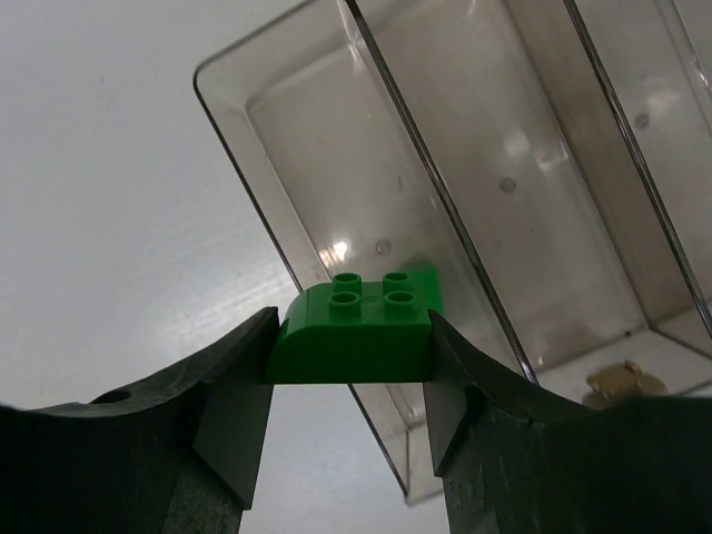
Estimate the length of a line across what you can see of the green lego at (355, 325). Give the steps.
Physical span ≈ 4.2 cm
Opposite edges: (282, 327), (430, 324)
Span in pixels = √((430 - 282)² + (327 - 324)²) = 148 px
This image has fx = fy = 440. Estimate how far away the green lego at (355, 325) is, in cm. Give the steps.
Distance from the camera = focal length × physical span / span in pixels = 440 × 4.2 / 148 = 12.5 cm
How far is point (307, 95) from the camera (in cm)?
24.9
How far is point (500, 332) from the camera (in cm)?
25.8
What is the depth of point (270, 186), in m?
0.26
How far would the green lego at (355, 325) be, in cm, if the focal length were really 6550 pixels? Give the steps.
Distance from the camera = focal length × physical span / span in pixels = 6550 × 4.2 / 148 = 185.9 cm
